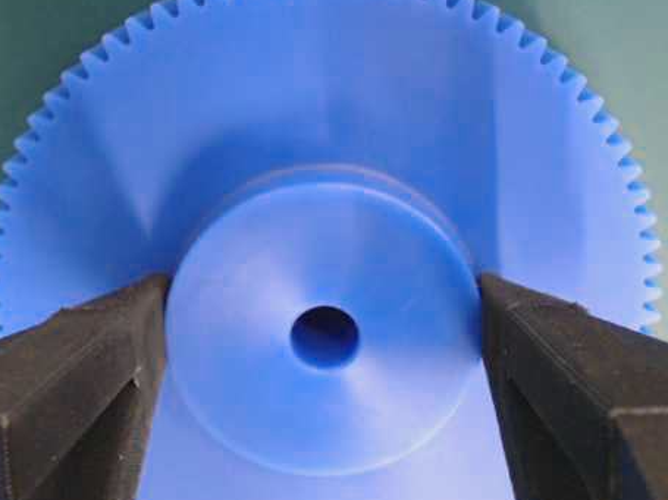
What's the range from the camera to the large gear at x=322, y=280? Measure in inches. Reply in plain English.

The camera is 6.4 inches from the large gear at x=322, y=280.

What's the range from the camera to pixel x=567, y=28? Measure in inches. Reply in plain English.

The camera is 6.7 inches from pixel x=567, y=28.

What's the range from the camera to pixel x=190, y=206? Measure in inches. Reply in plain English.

The camera is 6.6 inches from pixel x=190, y=206.

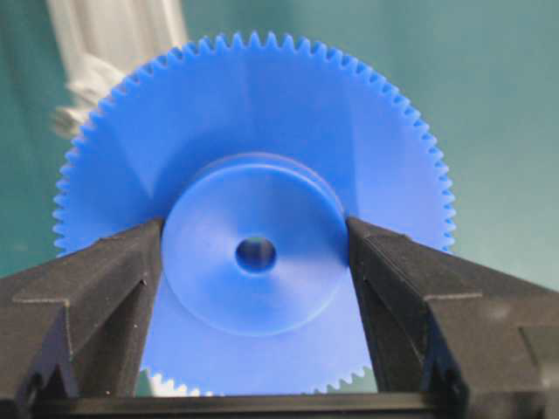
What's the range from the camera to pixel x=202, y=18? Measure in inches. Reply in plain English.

The camera is 11.8 inches from pixel x=202, y=18.

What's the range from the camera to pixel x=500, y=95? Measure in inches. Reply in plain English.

The camera is 11.8 inches from pixel x=500, y=95.

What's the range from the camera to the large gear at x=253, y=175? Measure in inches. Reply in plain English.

The camera is 5.8 inches from the large gear at x=253, y=175.

